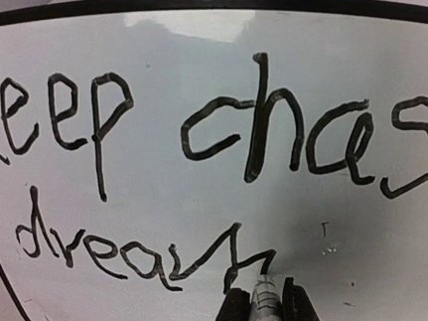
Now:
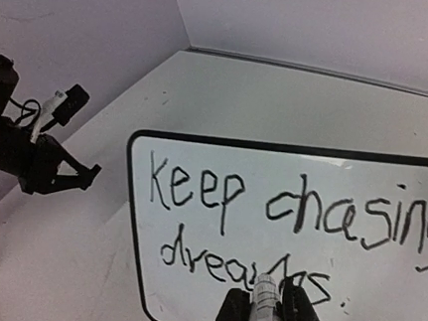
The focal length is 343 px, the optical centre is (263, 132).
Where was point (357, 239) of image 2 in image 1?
[375, 180]
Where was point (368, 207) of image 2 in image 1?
[399, 115]
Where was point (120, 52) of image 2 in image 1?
out of view
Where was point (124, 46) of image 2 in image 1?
out of view
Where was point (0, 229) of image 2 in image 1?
out of view
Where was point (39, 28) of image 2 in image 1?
out of view
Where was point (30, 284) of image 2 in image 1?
out of view
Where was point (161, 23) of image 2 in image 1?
out of view
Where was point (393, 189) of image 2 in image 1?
out of view
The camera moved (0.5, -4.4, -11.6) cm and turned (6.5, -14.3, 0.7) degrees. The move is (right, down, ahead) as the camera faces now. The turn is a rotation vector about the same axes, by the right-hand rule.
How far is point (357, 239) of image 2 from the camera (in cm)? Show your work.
Match in image 1: (375, 180)
Lens distortion: too large to triangulate
Depth ≈ 22.1 cm
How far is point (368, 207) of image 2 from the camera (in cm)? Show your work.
Match in image 1: (399, 115)
Lens distortion: too large to triangulate
Depth ≈ 21.5 cm
